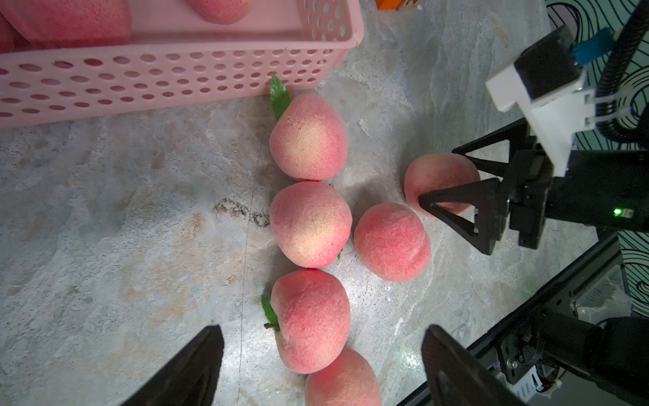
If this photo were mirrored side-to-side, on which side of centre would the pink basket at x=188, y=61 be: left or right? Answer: right
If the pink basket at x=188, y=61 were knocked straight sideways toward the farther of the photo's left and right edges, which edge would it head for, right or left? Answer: right
